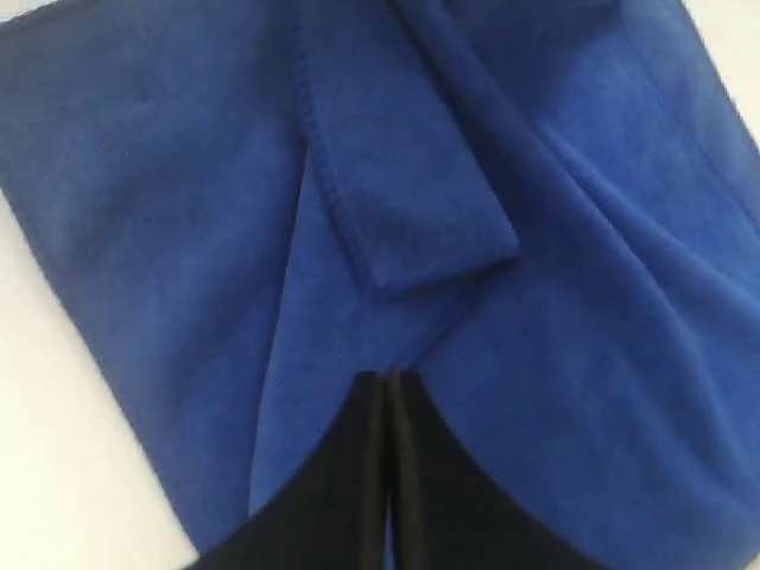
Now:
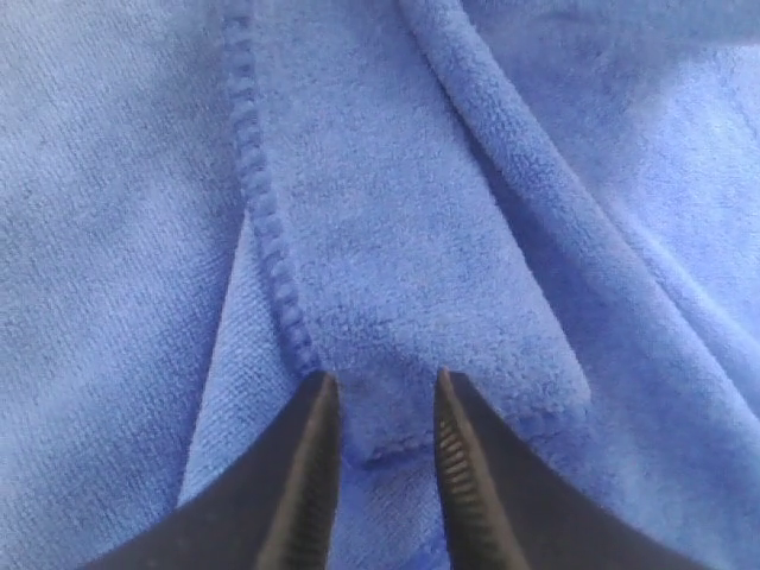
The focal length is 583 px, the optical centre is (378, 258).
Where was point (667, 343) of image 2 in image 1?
[572, 210]
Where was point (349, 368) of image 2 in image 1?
[370, 228]
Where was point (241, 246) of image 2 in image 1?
[307, 157]
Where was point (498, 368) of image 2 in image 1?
[459, 227]
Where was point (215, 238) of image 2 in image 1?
[293, 153]
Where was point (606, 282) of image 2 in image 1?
[531, 172]
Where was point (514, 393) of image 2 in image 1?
[471, 237]
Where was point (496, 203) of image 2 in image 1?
[461, 127]
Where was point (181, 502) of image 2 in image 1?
on the gripper
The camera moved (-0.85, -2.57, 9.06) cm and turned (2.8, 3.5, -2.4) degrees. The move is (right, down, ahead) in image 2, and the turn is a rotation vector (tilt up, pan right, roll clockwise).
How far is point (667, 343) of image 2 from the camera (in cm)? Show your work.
Same point in image 1: (572, 210)
Lens distortion: small
Without the rotation = (572, 210) rotated by (-2.8, -3.5, 2.4) degrees = (534, 246)
Shift in x = 534 - 667 = -133 px
Pixels from centre = 534 - 378 = 156 px
Depth = (focal length · move right - pixels from centre · move ahead) / shift = (583 · (-0.85) - 156 · 9.06) / (-133) = (-495.55 - 1413.36) / (-133) = -1908.91 / (-133) = 14.4 cm
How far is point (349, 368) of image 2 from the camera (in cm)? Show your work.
Same point in image 1: (370, 228)
Lens distortion: small
Without the rotation = (370, 228) rotated by (-2.8, -3.5, 2.4) degrees = (335, 255)
Shift in y = 255 - 368 = -113 px
Pixels from centre = 255 - 258 = -3 px
Depth = (focal length · move down - pixels from centre · move ahead) / shift = (583 · (-2.57) - (-3) · 9.06) / (-113) = (-1498.31 - (-27.18)) / (-113) = -1471.13 / (-113) = 13.0 cm
